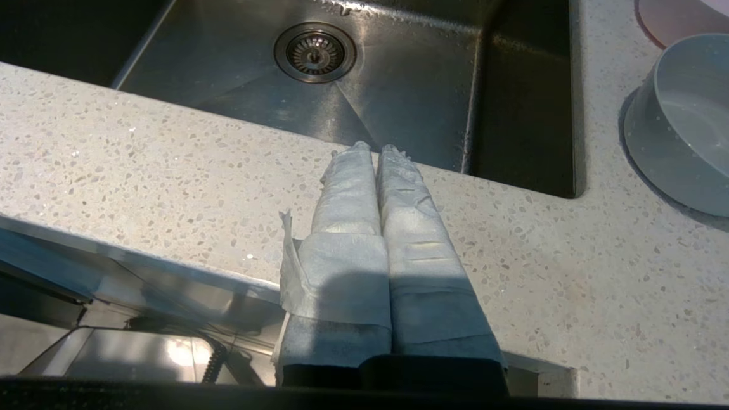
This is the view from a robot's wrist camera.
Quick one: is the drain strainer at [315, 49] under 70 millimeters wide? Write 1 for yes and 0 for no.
0
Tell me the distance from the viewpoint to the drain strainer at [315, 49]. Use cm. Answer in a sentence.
The drain strainer at [315, 49] is at a depth of 59.4 centimeters.
